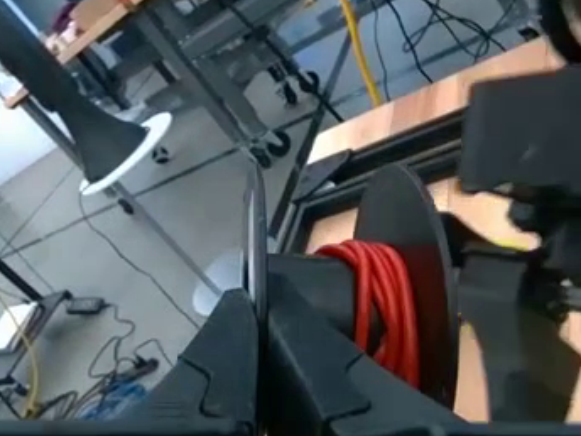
Question: If you measured straight from the spot at (x=286, y=146) to the spot at (x=0, y=315) with a ruler, what would you get (feet)?
Answer: A string stretched from the spot at (x=286, y=146) to the spot at (x=0, y=315) would measure 6.0 feet.

Question: distance from camera to the spot at (x=286, y=146) (feet)?
Answer: Along the camera's viewing axis, the spot at (x=286, y=146) is 8.7 feet out.

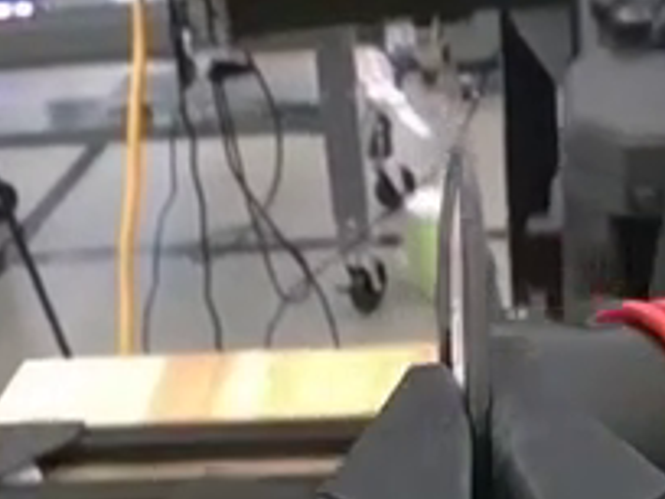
Question: If you measured straight from the spot at (x=167, y=360) to the spot at (x=210, y=246) with a ruler, what would you get (feet)?
Answer: A string stretched from the spot at (x=167, y=360) to the spot at (x=210, y=246) would measure 5.9 feet.

Question: distance from camera to the spot at (x=637, y=184) (feet)?
Answer: Along the camera's viewing axis, the spot at (x=637, y=184) is 0.8 feet out.

